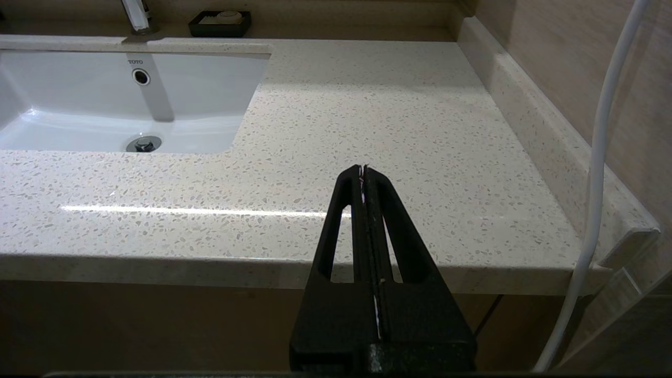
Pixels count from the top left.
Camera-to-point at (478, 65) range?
0.442m.
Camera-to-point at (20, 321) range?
0.353m.
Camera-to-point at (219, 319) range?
0.325m.
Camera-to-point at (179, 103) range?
0.606m.
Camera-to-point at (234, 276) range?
0.253m.
